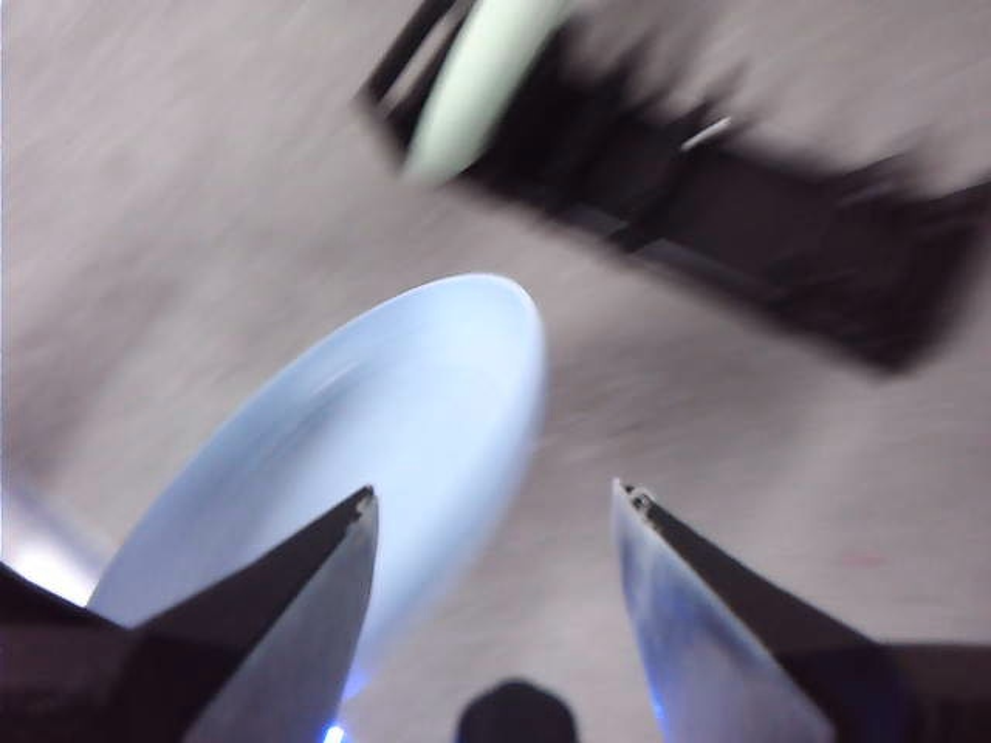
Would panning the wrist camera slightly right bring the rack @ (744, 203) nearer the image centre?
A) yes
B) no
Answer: A
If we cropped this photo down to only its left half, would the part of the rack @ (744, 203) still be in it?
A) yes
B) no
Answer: B
